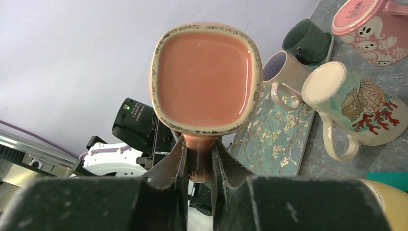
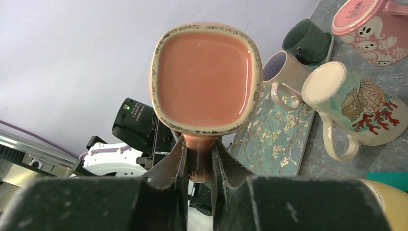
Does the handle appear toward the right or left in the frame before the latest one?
Right
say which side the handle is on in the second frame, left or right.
Right
